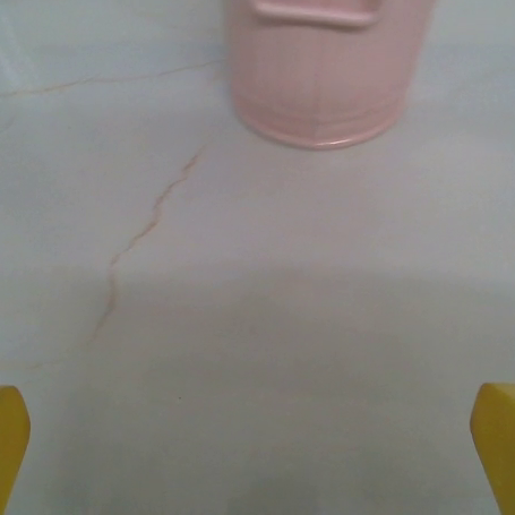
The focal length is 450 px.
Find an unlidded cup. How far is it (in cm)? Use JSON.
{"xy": [326, 42], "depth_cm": 15.9}
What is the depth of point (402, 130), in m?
0.209
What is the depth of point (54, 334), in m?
0.167
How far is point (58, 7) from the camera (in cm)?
28.1
